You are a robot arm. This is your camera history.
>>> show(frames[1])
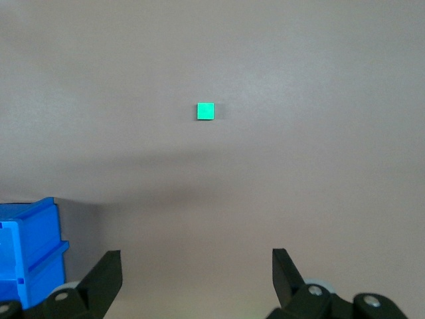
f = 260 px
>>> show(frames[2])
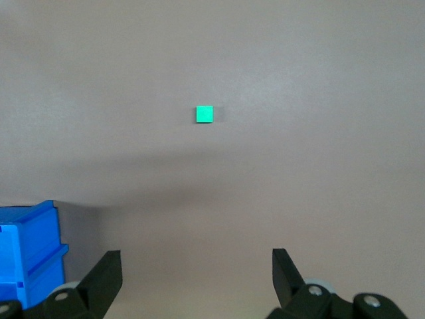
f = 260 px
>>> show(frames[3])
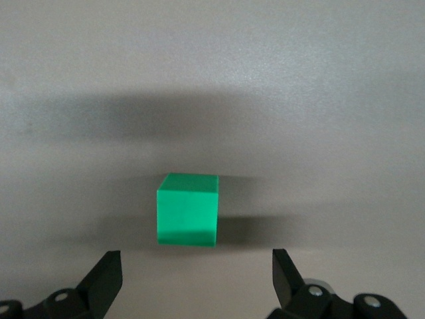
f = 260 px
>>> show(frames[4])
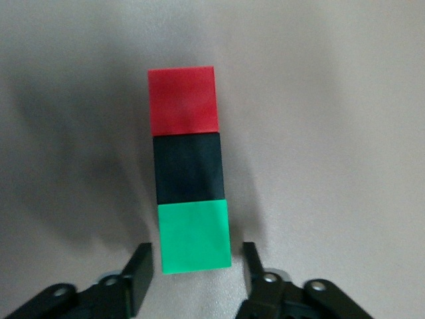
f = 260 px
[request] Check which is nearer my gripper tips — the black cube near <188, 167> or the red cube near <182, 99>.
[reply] black cube
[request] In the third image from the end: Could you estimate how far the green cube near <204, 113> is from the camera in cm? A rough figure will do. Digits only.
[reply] 56
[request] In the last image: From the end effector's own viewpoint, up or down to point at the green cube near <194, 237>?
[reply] up
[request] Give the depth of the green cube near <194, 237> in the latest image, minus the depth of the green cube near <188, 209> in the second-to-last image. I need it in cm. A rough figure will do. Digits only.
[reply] -3
